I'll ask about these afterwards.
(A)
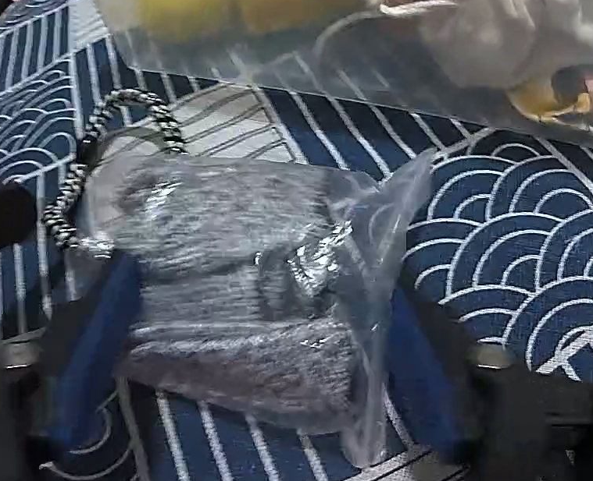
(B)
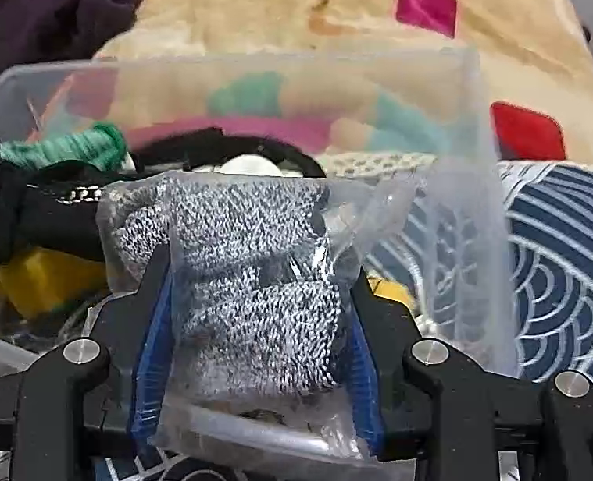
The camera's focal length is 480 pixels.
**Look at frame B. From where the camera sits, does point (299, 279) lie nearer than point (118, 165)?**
Yep

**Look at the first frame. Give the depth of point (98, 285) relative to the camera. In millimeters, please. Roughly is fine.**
97 mm

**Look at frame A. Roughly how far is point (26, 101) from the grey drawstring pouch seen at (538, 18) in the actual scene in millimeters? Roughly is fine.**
215 mm

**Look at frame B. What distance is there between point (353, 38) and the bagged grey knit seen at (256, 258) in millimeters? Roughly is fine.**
497 mm

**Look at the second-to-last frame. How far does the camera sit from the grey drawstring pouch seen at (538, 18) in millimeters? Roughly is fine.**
102 mm

